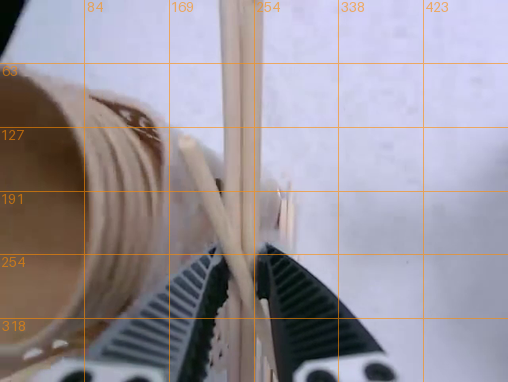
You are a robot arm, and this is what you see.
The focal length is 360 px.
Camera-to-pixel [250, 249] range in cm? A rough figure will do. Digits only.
13
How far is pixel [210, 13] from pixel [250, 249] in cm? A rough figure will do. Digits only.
24
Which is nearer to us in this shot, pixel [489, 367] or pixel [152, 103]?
pixel [489, 367]
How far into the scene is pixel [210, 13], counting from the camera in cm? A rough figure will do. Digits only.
29
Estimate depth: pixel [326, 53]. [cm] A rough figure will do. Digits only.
26
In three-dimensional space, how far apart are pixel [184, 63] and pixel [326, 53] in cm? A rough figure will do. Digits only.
11
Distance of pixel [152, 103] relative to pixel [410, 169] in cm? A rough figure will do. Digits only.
21
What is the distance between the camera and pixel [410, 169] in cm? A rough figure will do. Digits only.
24
